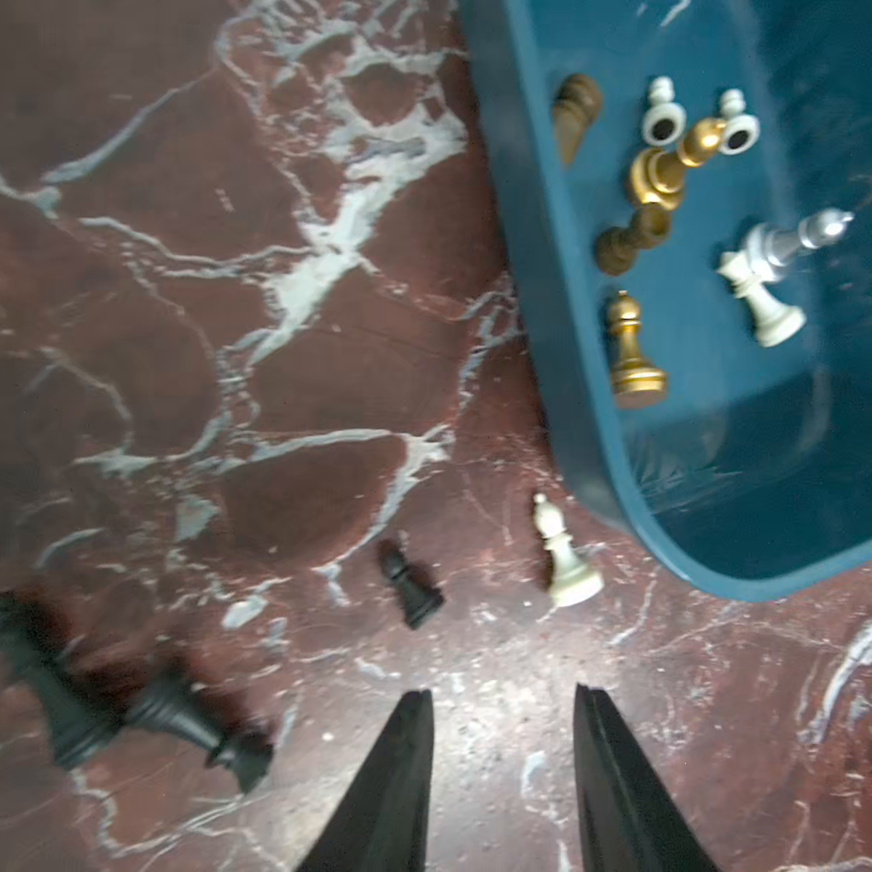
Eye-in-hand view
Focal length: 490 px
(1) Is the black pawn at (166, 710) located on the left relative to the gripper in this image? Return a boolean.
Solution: True
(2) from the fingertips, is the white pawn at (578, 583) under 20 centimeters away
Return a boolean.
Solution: True
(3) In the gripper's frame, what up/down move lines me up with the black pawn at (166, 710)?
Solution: Shift 3.7 centimeters down.
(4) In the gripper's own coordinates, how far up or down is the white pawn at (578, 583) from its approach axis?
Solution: It's 3.5 centimeters down in the gripper's frame.
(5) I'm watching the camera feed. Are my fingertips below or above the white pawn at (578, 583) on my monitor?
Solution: The fingertips appear below the white pawn at (578, 583) in the picture.
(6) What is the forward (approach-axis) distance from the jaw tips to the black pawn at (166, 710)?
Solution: Something like 2.6 centimeters.
